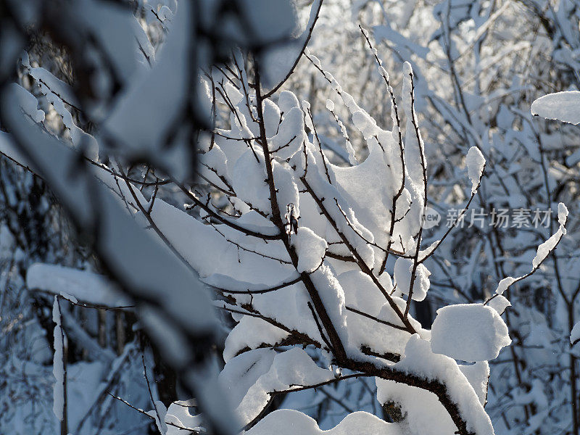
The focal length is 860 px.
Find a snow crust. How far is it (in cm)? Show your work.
Location: (58, 364)
Opposite edges: (56, 296), (61, 420)
Apparent span = sqrt((61 - 56)^2 + (420 - 296)^2) = 124 px
True span: about 30.7 cm
Distance = focal length * true span / apparent span = 860 * 30.7 / 124 = 212.9 cm
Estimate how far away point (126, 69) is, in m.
0.91
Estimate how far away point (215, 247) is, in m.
1.54
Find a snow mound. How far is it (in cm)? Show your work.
Location: (469, 332)
Opposite edges: (431, 330), (508, 336)
Apparent span = sqrt((508 - 431)^2 + (336 - 330)^2) = 77 px
True span: about 12.7 cm
Distance = focal length * true span / apparent span = 860 * 12.7 / 77 = 141.8 cm
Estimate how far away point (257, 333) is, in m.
1.61
